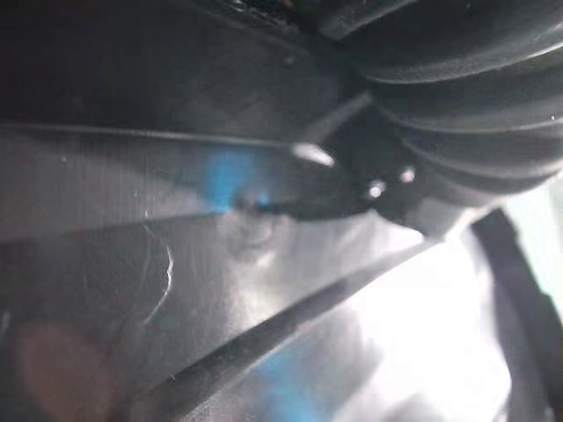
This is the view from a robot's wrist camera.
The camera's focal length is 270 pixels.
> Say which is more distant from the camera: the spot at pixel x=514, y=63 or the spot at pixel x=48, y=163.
spot at pixel x=48, y=163
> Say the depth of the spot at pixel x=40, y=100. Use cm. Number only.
8.5
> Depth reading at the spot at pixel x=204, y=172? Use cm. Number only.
12.6
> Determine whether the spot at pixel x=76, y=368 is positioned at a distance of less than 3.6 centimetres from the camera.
no
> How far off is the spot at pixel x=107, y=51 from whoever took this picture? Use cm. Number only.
7.7
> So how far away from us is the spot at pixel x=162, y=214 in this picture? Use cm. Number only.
11.1
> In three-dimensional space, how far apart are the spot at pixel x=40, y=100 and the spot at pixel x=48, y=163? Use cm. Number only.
2.0
